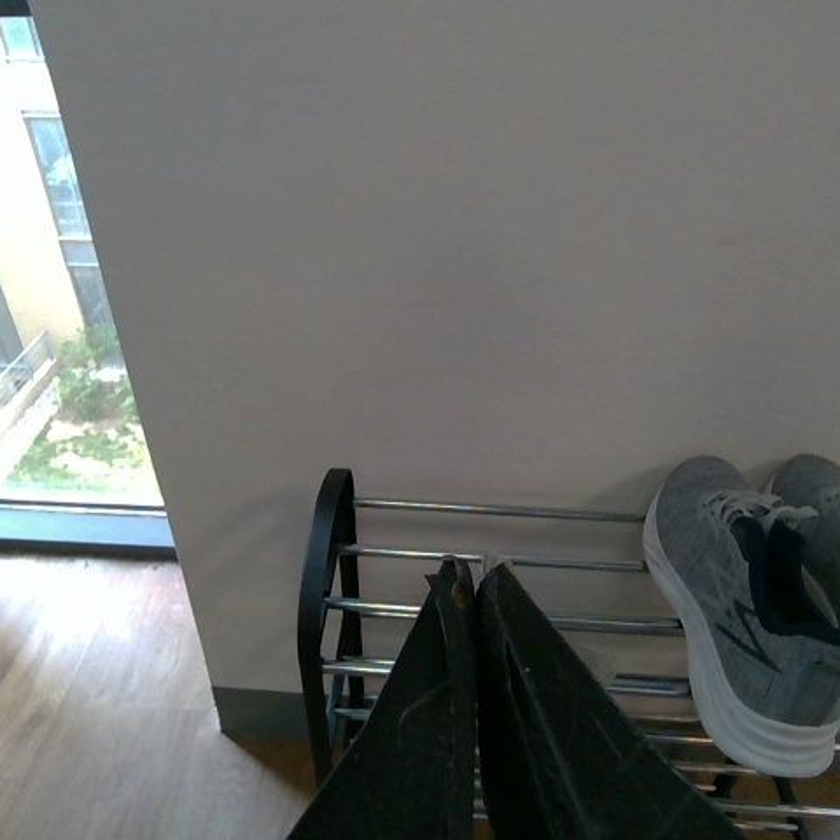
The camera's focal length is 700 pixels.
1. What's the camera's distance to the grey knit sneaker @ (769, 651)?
39.3 cm or so.
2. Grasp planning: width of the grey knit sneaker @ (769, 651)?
I'd estimate 9.0 cm.
